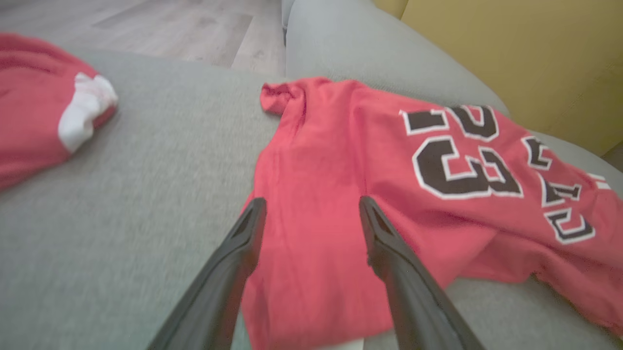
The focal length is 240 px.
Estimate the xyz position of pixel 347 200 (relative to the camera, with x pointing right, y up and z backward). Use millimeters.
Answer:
(23, -9, -158)

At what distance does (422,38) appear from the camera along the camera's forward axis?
3.004ft

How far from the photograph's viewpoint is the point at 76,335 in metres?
0.09

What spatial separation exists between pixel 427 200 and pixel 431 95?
48.7 cm

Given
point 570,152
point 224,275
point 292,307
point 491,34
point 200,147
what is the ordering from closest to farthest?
point 224,275 → point 292,307 → point 200,147 → point 570,152 → point 491,34

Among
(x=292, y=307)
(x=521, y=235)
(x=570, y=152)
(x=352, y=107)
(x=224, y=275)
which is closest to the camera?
(x=224, y=275)

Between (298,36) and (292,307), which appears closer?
(292,307)

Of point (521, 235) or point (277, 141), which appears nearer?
point (521, 235)

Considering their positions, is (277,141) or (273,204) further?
(277,141)

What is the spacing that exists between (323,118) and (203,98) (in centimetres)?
11.8

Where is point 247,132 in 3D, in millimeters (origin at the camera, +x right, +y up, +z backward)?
(-53, 44, -195)

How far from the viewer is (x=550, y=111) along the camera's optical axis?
1.913 ft

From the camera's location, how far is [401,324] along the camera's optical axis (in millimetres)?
65

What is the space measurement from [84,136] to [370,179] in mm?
177

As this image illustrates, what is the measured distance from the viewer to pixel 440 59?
69.5 centimetres

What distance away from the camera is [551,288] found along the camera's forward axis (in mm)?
159

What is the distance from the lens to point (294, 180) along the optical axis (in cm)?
15.5

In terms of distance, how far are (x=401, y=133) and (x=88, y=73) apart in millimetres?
261

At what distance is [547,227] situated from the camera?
141 millimetres

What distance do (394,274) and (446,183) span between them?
99mm

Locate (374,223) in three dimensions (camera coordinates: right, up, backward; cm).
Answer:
(2.3, -1.4, -8.9)

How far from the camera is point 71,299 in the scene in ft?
0.31

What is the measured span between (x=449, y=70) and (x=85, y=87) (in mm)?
760
